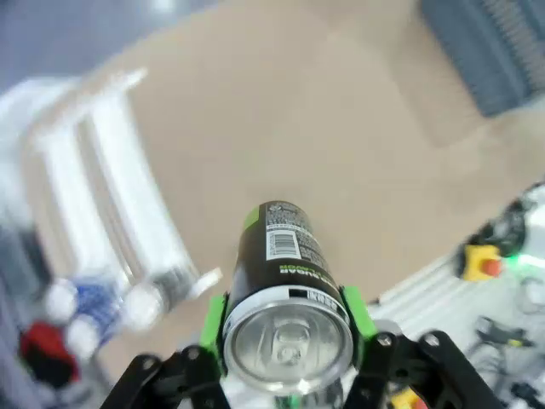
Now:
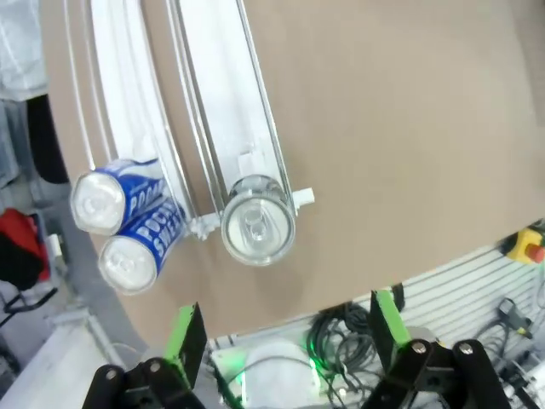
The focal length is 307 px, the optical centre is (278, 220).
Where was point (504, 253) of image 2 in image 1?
[459, 277]
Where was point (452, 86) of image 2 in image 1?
[312, 156]
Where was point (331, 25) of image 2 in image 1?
[196, 147]
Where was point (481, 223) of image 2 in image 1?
[386, 264]
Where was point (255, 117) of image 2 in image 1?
[158, 234]
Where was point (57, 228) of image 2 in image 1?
hidden
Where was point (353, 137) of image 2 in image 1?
[233, 229]
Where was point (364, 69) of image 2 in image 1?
[229, 173]
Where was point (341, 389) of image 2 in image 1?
out of view
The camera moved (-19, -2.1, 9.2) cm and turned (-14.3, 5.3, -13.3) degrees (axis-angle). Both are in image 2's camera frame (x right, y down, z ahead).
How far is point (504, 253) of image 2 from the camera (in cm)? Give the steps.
Same point in image 1: (459, 277)
Lens distortion: too large to triangulate
Depth by eye ~ 59.2 cm
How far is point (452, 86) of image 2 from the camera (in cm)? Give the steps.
Same point in image 1: (312, 156)
Lens distortion: too large to triangulate
Depth by eye ~ 34.5 cm
